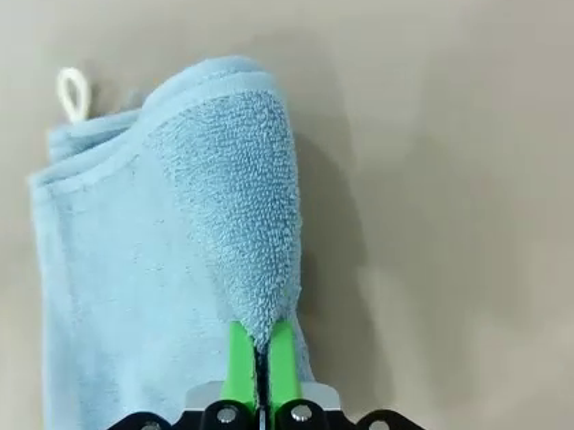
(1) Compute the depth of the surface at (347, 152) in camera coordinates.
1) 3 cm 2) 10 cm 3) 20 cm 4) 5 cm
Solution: 3) 20 cm
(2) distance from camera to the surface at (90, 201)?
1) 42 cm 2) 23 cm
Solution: 2) 23 cm
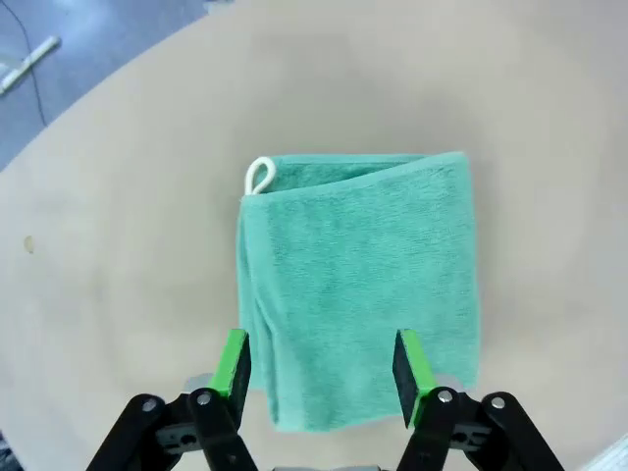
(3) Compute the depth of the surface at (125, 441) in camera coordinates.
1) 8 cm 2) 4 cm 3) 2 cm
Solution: 1) 8 cm
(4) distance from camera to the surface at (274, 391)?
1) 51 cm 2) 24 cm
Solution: 2) 24 cm
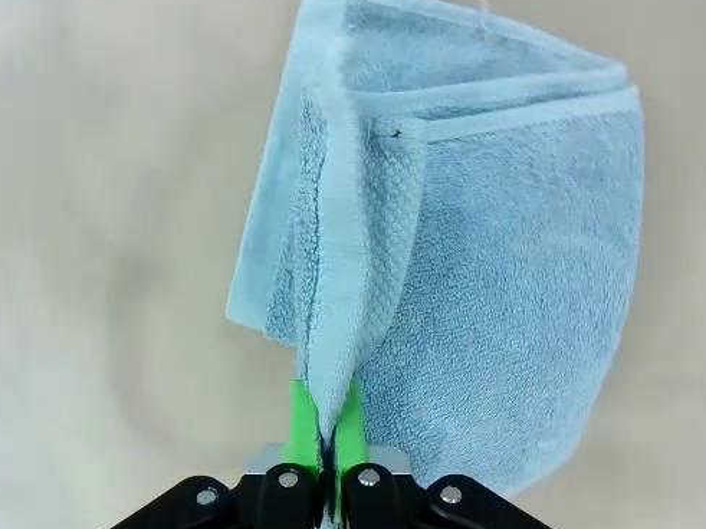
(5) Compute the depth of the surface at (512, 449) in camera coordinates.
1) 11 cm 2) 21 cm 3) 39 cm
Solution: 2) 21 cm
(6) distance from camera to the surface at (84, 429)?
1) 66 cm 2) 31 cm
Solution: 2) 31 cm
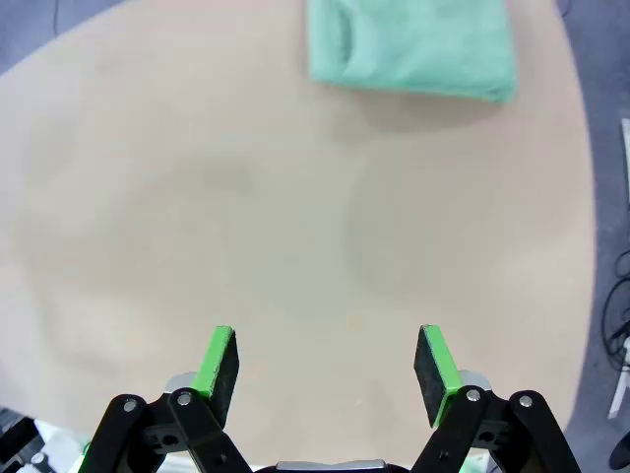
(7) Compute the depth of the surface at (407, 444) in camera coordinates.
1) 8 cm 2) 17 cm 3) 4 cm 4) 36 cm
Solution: 4) 36 cm
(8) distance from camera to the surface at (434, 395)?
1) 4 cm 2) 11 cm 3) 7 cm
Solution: 2) 11 cm
